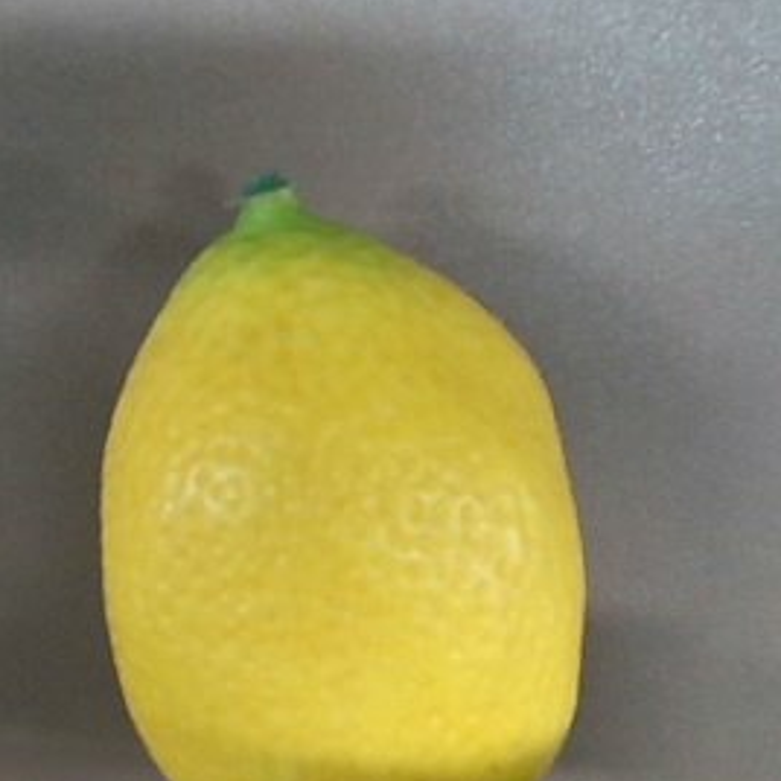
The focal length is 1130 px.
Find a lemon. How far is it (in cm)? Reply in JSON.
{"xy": [342, 549], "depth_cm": 12.2}
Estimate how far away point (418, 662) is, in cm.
12.3
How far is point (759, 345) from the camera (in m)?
0.164
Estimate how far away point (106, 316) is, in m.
0.170
